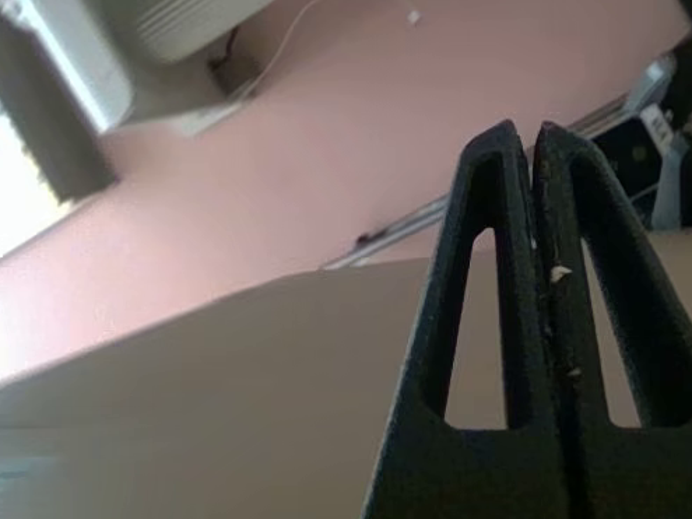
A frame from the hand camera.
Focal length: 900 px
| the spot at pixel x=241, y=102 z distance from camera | 1.60 m |
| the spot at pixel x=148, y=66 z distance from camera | 1.27 m |
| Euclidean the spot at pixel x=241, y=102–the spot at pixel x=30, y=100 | 0.39 m |
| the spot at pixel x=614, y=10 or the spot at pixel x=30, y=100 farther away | the spot at pixel x=30, y=100 |
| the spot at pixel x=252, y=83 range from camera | 1.57 m |
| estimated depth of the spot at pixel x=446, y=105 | 1.49 m |
